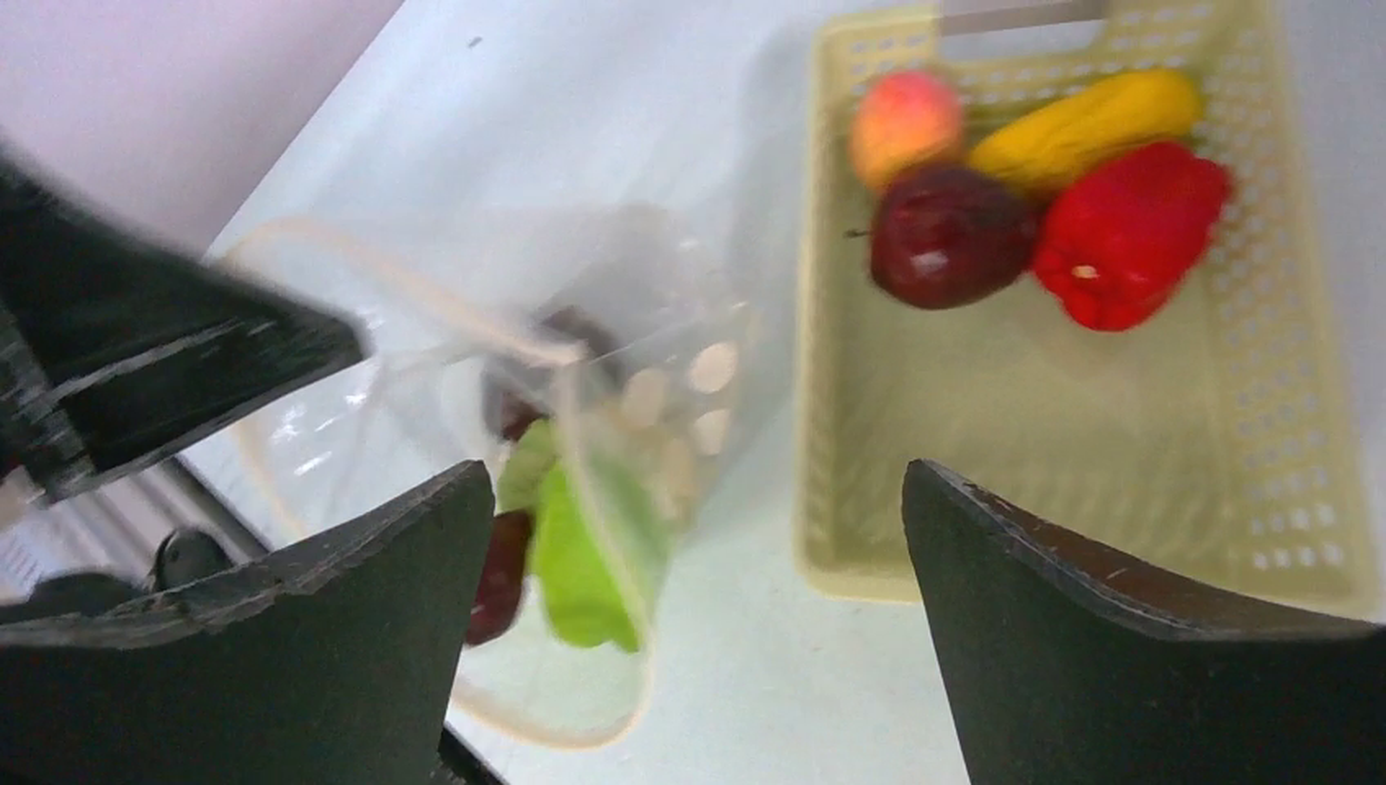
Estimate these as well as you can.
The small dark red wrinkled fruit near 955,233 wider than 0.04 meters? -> yes
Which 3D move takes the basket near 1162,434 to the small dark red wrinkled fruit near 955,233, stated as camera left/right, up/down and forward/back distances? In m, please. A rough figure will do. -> left by 0.11 meters; up by 0.10 meters; back by 0.01 meters
